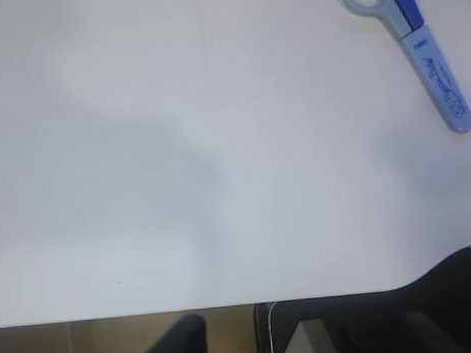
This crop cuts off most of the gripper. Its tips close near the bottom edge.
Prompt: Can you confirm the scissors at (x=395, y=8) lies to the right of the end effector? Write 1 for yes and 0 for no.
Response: 1

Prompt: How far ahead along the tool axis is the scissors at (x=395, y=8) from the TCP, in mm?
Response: Roughly 222 millimeters

